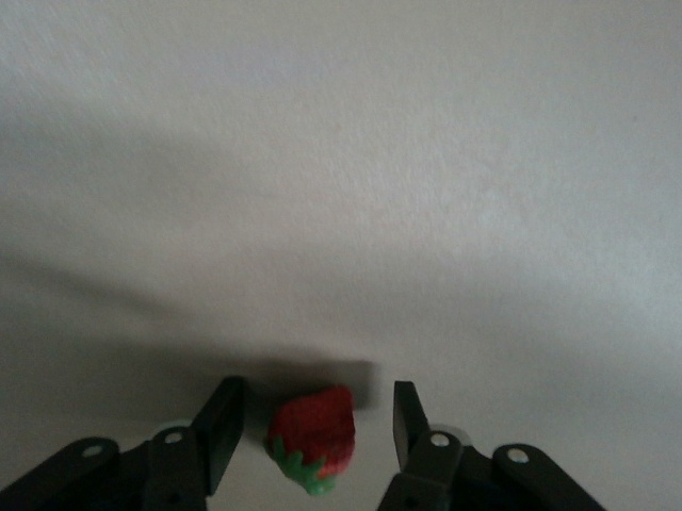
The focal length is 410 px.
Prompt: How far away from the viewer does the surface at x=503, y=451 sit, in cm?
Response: 10.8 centimeters.

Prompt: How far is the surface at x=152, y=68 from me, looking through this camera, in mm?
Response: The camera is 125 millimeters from the surface at x=152, y=68.

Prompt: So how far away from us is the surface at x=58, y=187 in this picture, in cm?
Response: Approximately 12.5 centimeters.

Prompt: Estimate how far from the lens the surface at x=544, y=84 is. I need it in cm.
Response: Close to 15.7 centimeters.

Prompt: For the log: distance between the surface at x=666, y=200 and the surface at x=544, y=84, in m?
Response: Best guess: 0.082 meters.

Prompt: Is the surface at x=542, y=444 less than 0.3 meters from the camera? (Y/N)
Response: Y

